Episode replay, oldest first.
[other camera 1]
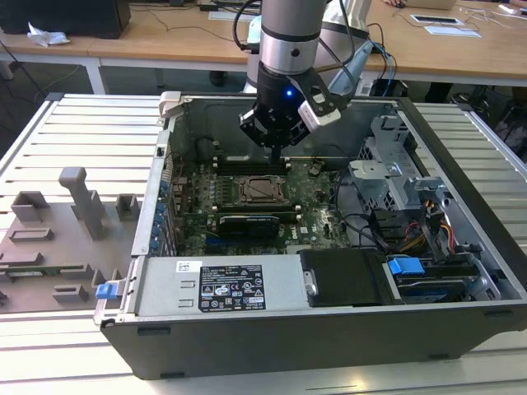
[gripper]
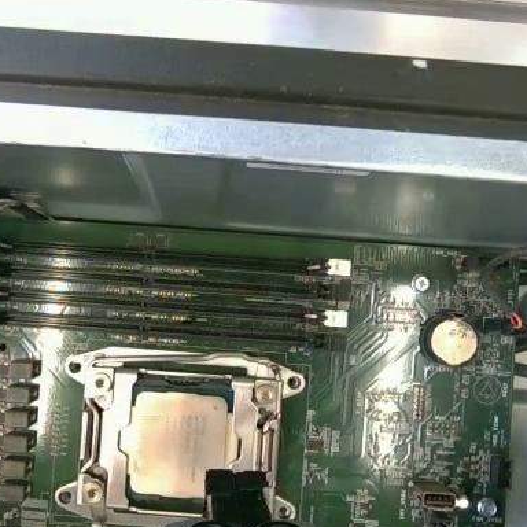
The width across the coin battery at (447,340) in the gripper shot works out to 2.4 centimeters.
